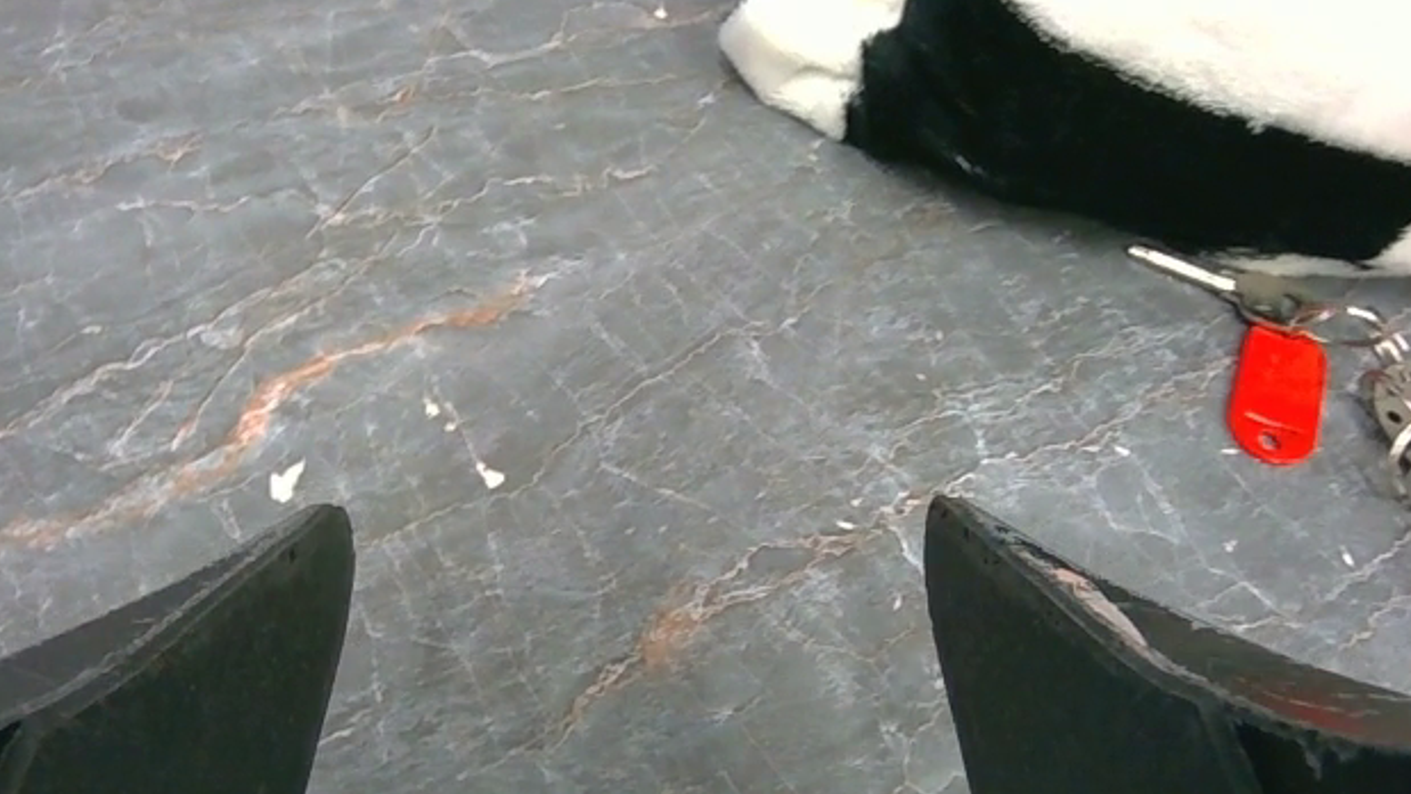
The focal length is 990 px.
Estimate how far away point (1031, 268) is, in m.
0.29
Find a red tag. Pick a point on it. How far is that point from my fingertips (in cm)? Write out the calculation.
Where the fingertips would meet: at (636, 526), depth ≈ 14.9 cm
Red tag: at (1275, 411), depth ≈ 26.3 cm
Ahead = object depth − fingertip depth = 26.3 − 14.9 = 11.4 cm
Right of the fingertips ≈ 17.0 cm
Down from the fingertips ≈ -1.6 cm
Distance = √(ahead² + right² + down²) = √(11.4² + 17.0² + (-1.6)²) = 20.5 cm
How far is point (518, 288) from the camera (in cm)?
26.6
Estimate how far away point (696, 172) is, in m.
0.30
